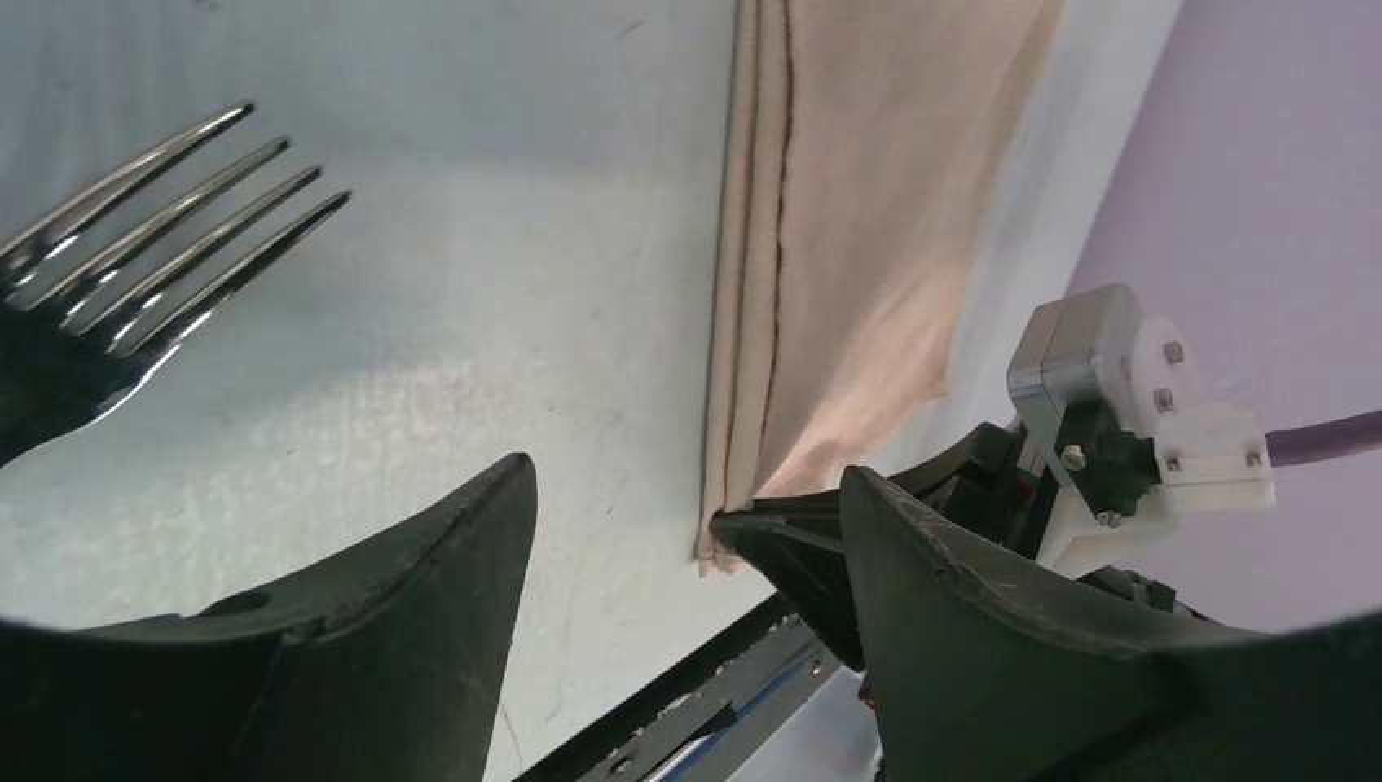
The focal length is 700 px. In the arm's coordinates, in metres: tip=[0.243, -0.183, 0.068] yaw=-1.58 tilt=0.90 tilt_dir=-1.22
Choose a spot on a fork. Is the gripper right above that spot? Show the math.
Fork: pixel (88, 333)
Going straight down, the gripper lands at: (506, 375)
Offset right in the image ≈ -0.074 m
Offset up in the image ≈ 0.045 m
Image right, in the arm's axes = (cos(yaw), sin(yaw)) = (cos(-1.58), sin(-1.58)) = (-0.009, -1.000)
Image up, in the arm's axes = (-sin(yaw), cos(yaw)) = (1.000, -0.009)
Move = offset right × image right + offset up × image up = -0.074 × (-0.009, -1.000) + 0.045 × (1.000, -0.009) = (0.046, 0.074) m
Target = tip + move = (0.243, -0.183) + (0.046, 0.074) = (0.289, -0.109) m
Distance to move = √(0.046² + 0.074²) = 0.087 m
Lined up (within 0.02 m)? 0.087 ≥ 0.02, so no
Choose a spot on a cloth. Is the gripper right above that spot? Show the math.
Cloth: pixel (880, 82)
Going straight down, the gripper lands at: (506, 375)
Offset right in the image ≈ 0.182 m
Offset up in the image ≈ 0.046 m
Image right, in the arm's axes = (cos(yaw), sin(yaw)) = (cos(-1.58), sin(-1.58)) = (-0.009, -1.000)
Image up, in the arm's axes = (-sin(yaw), cos(yaw)) = (1.000, -0.009)
Move = offset right × image right + offset up × image up = 0.182 × (-0.009, -1.000) + 0.046 × (1.000, -0.009) = (0.044, -0.182) m
Target = tip + move = (0.243, -0.183) + (0.044, -0.182) = (0.287, -0.365) m
Distance to move = √(0.044² + (-0.182)²) = 0.187 m
Lined up (within 0.02 m)? 0.187 ≥ 0.02, so no
